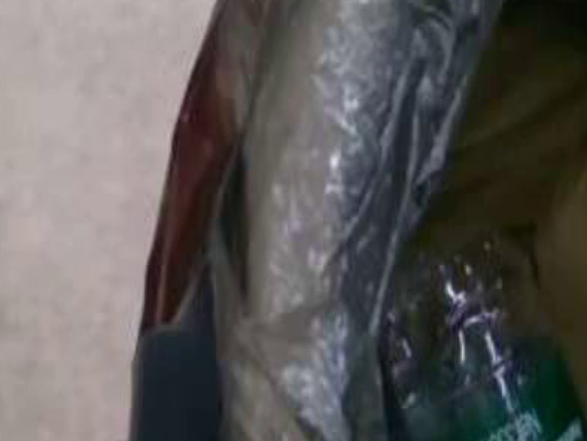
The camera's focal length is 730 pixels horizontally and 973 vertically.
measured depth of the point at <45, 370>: 50.9 centimeters
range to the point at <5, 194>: 58.7 centimeters
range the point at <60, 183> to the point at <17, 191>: 3.7 centimeters
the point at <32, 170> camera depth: 60.1 centimeters
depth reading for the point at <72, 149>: 61.7 centimeters
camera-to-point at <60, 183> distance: 59.8 centimeters
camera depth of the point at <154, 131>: 63.5 centimeters
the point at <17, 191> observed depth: 58.8 centimeters
